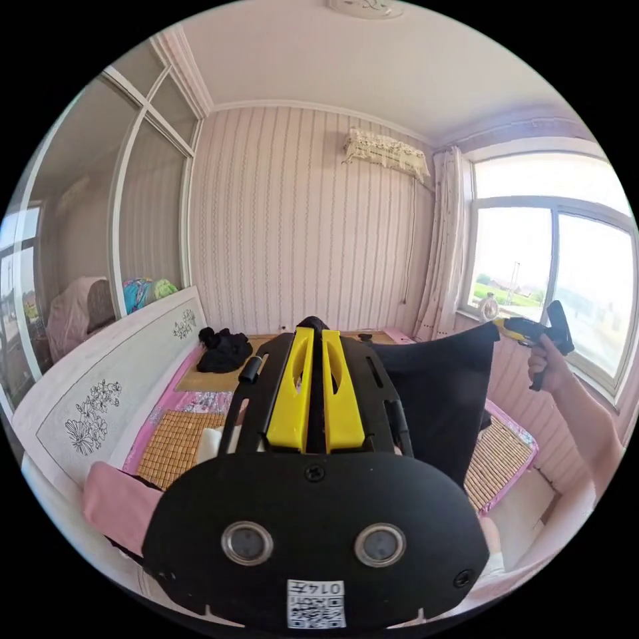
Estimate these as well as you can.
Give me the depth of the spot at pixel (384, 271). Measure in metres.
2.120m
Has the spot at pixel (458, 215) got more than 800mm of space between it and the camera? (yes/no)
yes
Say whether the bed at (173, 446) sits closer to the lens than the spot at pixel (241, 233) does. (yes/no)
yes
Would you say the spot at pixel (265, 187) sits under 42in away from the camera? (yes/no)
no
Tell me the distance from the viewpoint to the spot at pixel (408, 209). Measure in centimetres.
191.6cm
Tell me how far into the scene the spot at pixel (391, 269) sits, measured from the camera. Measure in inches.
83.9in
